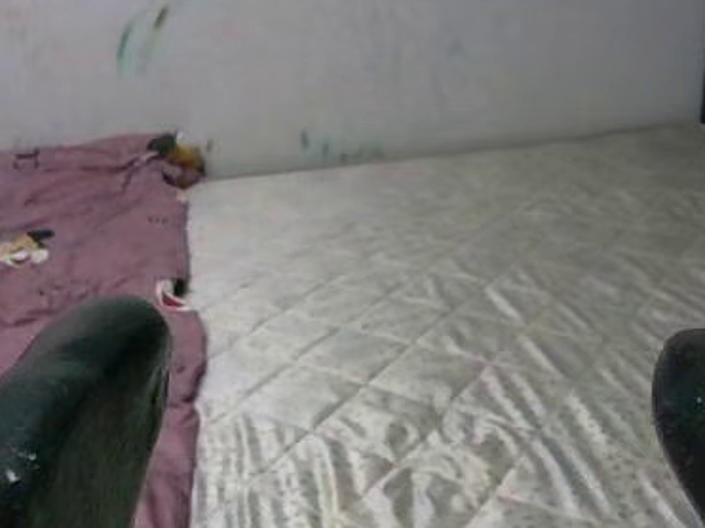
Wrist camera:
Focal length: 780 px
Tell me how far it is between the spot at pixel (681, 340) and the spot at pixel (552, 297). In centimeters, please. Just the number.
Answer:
87.9
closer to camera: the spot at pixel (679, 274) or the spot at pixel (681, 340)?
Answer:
spot at pixel (681, 340)
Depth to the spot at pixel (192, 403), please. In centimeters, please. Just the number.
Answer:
78.4
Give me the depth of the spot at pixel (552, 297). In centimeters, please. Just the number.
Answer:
95.1
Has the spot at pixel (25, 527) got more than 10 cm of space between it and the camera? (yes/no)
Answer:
No.
